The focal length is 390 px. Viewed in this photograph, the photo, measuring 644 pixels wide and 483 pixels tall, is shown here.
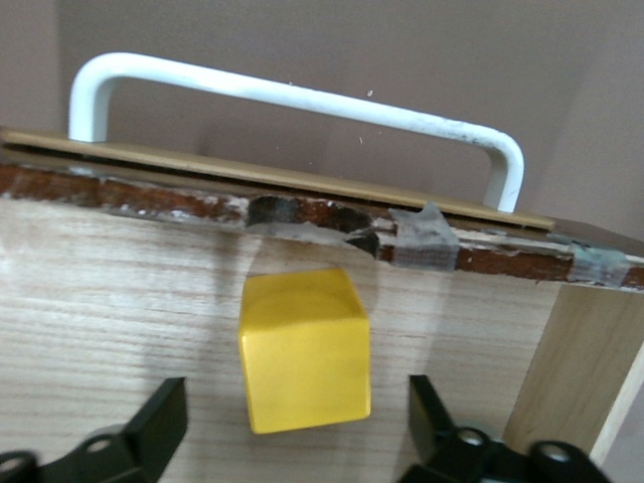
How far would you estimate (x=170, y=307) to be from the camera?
18.2cm

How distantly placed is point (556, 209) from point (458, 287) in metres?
0.193

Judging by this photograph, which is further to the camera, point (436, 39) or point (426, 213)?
point (436, 39)

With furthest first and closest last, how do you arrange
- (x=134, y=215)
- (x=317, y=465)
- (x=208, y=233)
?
(x=317, y=465), (x=208, y=233), (x=134, y=215)

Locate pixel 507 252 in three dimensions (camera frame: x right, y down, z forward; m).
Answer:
(0.057, 0.003, 0.120)

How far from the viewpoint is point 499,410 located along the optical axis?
22.8 centimetres

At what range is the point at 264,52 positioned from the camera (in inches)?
10.01

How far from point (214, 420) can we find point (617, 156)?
359mm

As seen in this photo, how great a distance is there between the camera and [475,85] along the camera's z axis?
0.916 ft

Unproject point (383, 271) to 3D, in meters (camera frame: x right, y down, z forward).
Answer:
(0.028, 0.013, 0.187)

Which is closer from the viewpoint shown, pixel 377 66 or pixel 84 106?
pixel 84 106

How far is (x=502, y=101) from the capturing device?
0.286 m

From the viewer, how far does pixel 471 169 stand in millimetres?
304

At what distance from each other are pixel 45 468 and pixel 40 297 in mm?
96

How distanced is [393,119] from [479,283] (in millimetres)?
101

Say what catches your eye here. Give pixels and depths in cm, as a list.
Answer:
- drawer floor [122,292]: 17.7 cm
- yellow block [305,348]: 14.0 cm

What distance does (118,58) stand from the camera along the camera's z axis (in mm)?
123

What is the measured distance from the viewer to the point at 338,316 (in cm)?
14.1
